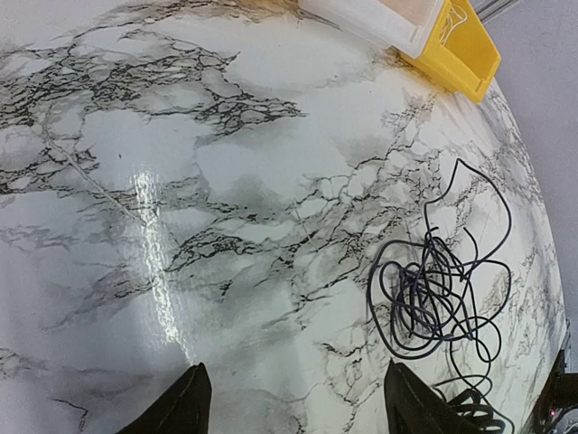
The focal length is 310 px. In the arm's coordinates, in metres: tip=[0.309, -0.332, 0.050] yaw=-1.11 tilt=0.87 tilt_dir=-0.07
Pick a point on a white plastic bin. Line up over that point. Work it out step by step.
White plastic bin: pixel (398, 23)
Where the gripper would land: (250, 363)
Error right in the picture ≈ 0.101 m
Error up in the picture ≈ 0.244 m
Picture right, in the arm's axes = (cos(yaw), sin(yaw)) = (cos(-1.11), sin(-1.11)) = (0.445, -0.896)
Picture up, in the arm's axes = (-sin(yaw), cos(yaw)) = (0.896, 0.445)
Move = error right * picture right + error up * picture up = 0.101 * (0.445, -0.896) + 0.244 * (0.896, 0.445) = (0.264, 0.018) m
Goal = tip + move = (0.309, -0.332) + (0.264, 0.018) = (0.573, -0.314) m
Distance to move = sqrt(0.264^2 + 0.018^2) = 0.265 m
Lined up before the move (within 0.02 m)? 0.265 >= 0.02, so no
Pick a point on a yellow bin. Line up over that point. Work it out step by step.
Yellow bin: pixel (466, 68)
Where the gripper would land: (250, 363)
Error right in the picture ≈ 0.209 m
Error up in the picture ≈ 0.254 m
Picture right, in the arm's axes = (cos(yaw), sin(yaw)) = (cos(-1.11), sin(-1.11)) = (0.445, -0.896)
Picture up, in the arm's axes = (-sin(yaw), cos(yaw)) = (0.896, 0.445)
Move = error right * picture right + error up * picture up = 0.209 * (0.445, -0.896) + 0.254 * (0.896, 0.445) = (0.321, -0.074) m
Goal = tip + move = (0.309, -0.332) + (0.321, -0.074) = (0.630, -0.406) m
Distance to move = sqrt(0.321^2 + (-0.074)^2) = 0.329 m
Lined up before the move (within 0.02 m)? 0.329 >= 0.02, so no
